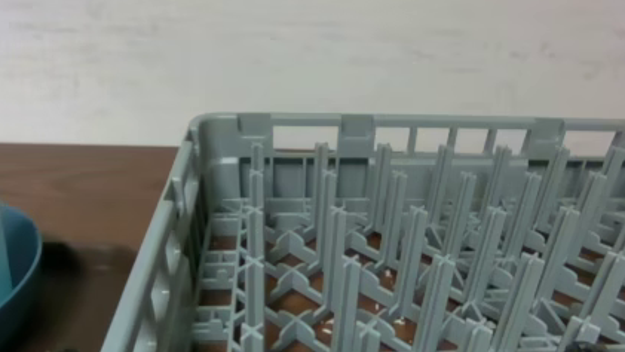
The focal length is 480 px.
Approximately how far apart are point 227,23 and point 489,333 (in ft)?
1.47

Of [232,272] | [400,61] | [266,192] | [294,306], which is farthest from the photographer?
[400,61]

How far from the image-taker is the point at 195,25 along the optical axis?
21.69 inches

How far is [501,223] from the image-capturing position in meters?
0.34

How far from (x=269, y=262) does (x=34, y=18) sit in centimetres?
39.1

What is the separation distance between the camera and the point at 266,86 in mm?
584

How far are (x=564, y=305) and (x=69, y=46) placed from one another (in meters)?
0.56

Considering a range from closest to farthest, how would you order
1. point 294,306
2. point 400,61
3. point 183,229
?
point 183,229 → point 294,306 → point 400,61

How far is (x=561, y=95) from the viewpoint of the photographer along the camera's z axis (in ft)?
1.96

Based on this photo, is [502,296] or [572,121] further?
[572,121]

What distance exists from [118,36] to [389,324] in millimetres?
436

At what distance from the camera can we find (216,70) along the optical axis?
57.3cm

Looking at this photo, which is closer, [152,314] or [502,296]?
[152,314]

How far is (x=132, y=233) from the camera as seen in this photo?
438 mm

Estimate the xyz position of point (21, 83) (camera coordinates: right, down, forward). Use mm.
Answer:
(-341, -107, 571)

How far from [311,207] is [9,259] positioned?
0.24 metres

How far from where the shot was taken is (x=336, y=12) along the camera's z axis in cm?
55.1

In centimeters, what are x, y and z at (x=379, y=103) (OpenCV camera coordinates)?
(8.2, -8.8, 59.7)

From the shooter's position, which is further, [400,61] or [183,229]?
[400,61]

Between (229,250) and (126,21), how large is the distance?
305 mm

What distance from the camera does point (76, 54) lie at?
55.8 centimetres

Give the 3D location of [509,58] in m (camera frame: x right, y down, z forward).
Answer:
(0.233, -0.138, 0.577)

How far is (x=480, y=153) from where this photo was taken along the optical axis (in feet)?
1.45
